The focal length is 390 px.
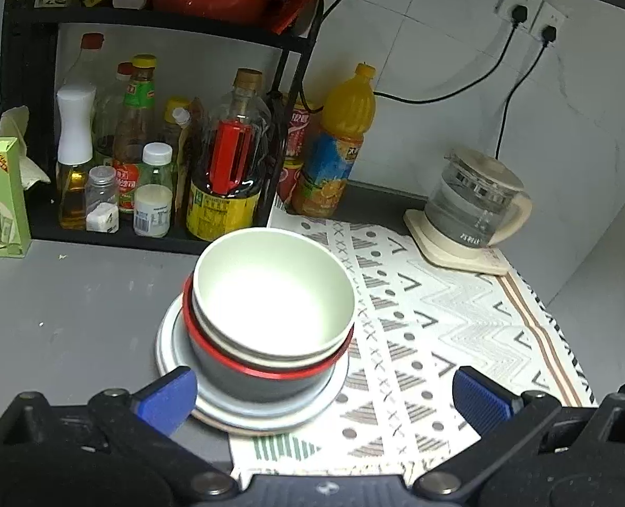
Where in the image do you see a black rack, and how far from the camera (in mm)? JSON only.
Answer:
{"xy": [32, 85], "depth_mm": 450}

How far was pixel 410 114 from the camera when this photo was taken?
0.676 meters

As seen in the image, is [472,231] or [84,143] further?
[472,231]

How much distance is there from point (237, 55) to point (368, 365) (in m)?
0.487

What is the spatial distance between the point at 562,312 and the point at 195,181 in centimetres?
126.9

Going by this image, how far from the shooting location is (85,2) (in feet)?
1.229

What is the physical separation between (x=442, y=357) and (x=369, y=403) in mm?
152

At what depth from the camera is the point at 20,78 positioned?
42.6 cm

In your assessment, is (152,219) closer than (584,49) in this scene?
Yes

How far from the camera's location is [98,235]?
1.549 feet

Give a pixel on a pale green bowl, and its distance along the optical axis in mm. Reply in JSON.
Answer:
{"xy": [273, 289], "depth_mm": 397}

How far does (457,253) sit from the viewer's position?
2.236ft

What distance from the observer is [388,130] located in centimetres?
69.1

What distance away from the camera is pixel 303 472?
33.0 centimetres

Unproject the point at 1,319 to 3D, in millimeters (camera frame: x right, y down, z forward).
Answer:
(-364, 70, 344)

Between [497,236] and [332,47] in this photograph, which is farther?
[497,236]

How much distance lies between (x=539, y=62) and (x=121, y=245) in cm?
81.9

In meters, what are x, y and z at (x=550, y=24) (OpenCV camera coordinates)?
(0.452, -0.455, 0.555)

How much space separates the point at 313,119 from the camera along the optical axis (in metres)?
0.606

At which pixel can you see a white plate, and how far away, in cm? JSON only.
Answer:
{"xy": [173, 351], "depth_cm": 35.6}
